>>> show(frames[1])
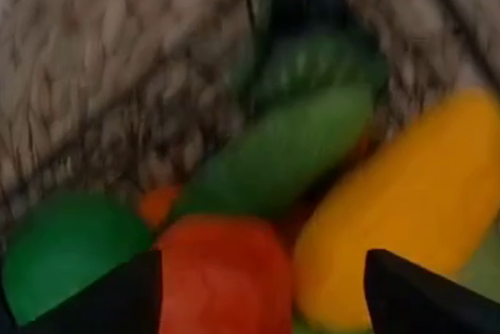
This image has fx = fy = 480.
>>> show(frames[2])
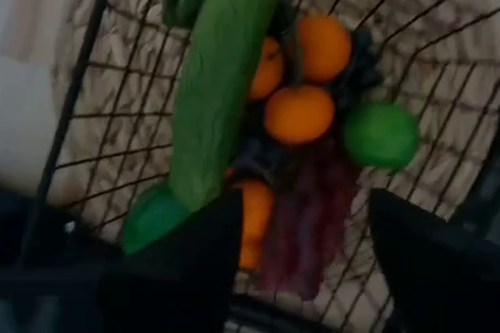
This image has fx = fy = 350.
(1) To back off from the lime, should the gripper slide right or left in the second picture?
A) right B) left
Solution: B)
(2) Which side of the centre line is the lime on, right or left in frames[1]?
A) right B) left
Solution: B)
